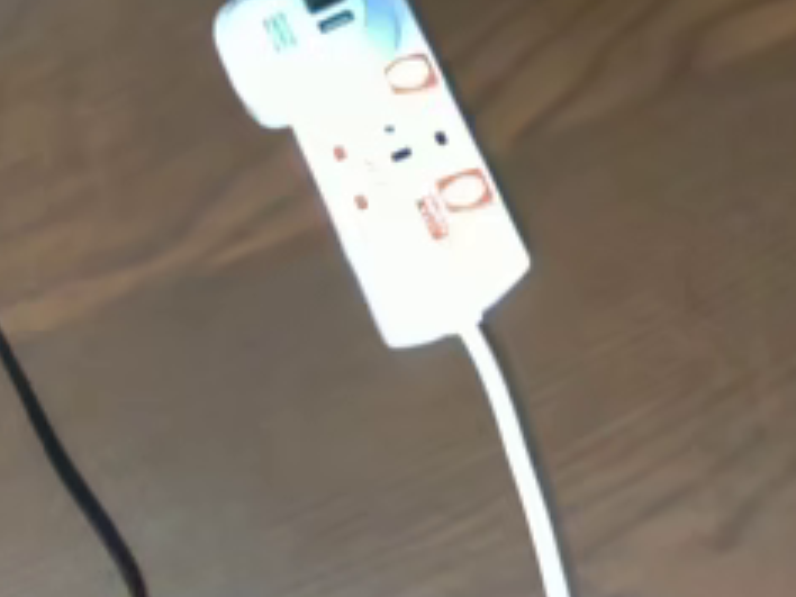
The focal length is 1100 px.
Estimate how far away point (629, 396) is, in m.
0.437
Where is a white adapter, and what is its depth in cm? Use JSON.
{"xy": [338, 75], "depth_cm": 43.5}
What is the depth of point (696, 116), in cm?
45.5
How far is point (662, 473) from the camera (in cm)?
43.0
